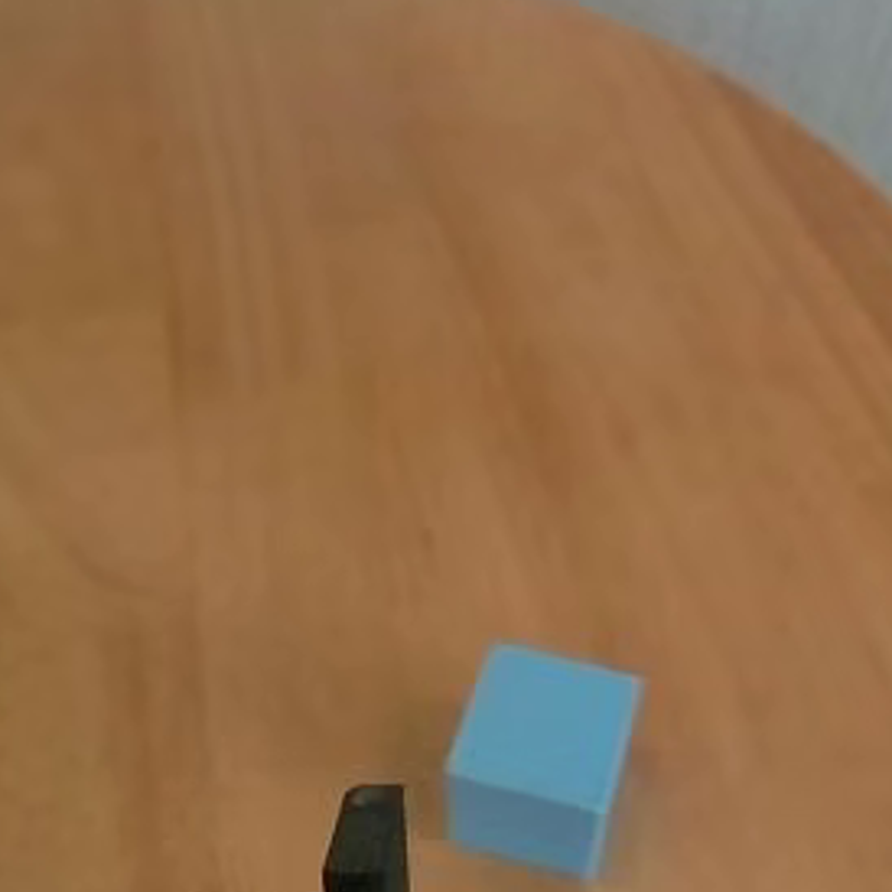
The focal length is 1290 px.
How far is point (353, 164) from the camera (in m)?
0.41
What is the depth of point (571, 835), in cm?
24.1
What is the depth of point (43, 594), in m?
0.29
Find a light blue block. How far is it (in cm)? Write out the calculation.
Position in the image: (538, 750)
Opposite edges: (513, 857), (563, 658)
Size in pixels = √((563 − 513)² + (857 − 658)²) = 205 px
Physical size ≈ 4.0 cm
Depth = focal length × physical size ÷ size in pixels = 1290 × 4.0 ÷ 205 = 25.2 cm
